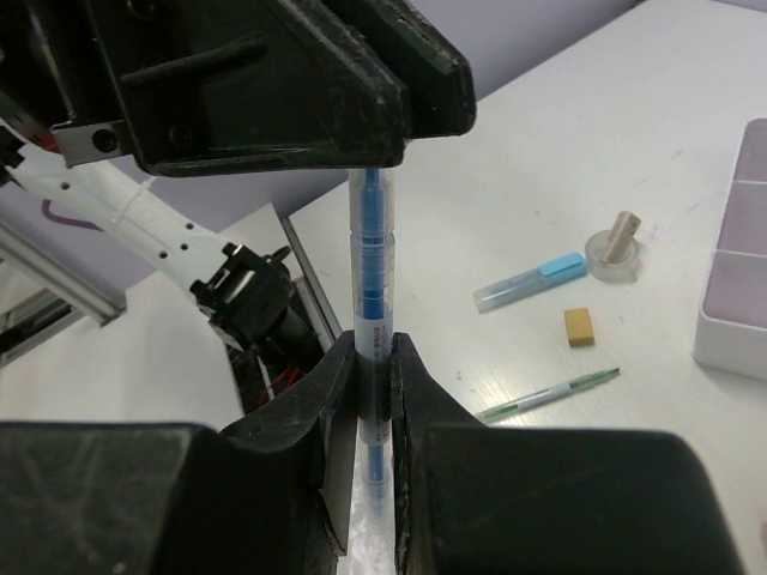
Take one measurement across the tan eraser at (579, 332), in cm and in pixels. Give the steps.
Physical size ≈ 3.5 cm
Edges: (576, 309), (582, 346)
Size in pixels = √((582 − 576)² + (346 − 309)²) = 37 px
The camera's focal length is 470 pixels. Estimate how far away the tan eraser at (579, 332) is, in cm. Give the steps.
Distance = focal length × physical size ÷ size in pixels = 470 × 3.5 ÷ 37 = 44.5 cm
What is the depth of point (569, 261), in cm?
47.3
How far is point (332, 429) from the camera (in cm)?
8.7
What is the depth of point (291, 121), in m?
0.093
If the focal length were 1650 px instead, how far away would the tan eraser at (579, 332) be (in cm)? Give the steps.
Distance = focal length × physical size ÷ size in pixels = 1650 × 3.5 ÷ 37 = 156.1 cm
